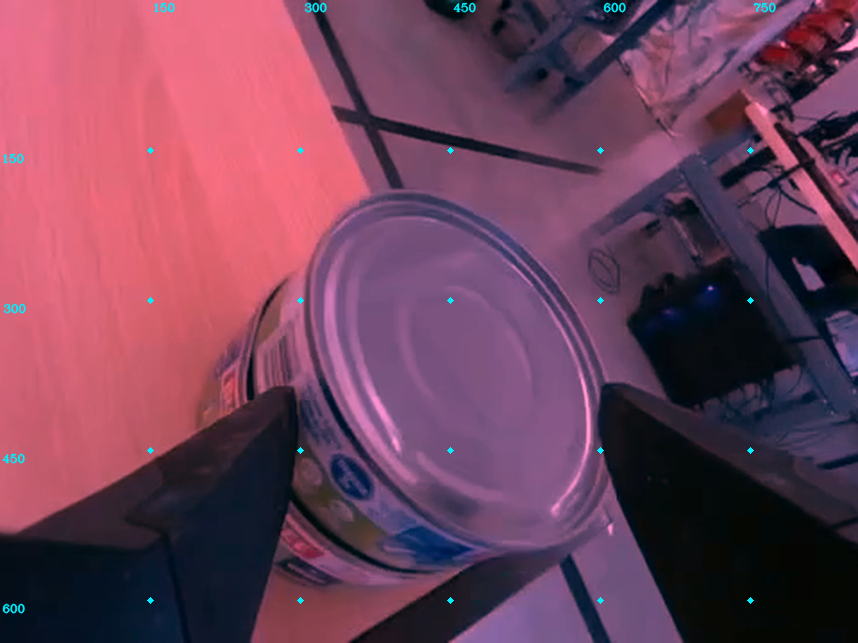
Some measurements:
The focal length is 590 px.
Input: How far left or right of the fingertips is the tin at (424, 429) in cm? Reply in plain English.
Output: From here, 0.5 centimetres to the left.
